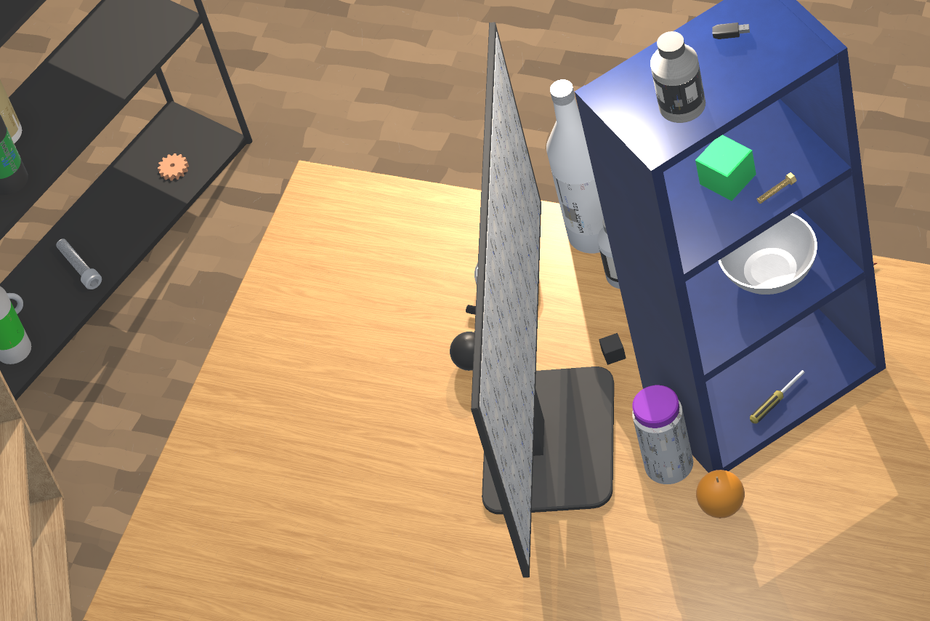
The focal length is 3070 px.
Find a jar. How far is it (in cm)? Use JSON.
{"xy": [662, 435], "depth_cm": 384.2}
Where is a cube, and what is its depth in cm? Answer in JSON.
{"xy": [726, 167], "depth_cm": 362.0}
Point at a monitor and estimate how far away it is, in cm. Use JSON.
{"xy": [512, 400], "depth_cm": 369.9}
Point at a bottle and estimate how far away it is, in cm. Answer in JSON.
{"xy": [573, 171], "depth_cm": 404.5}
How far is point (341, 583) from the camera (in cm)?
393.6
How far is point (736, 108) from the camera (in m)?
3.466
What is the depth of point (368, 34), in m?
5.383
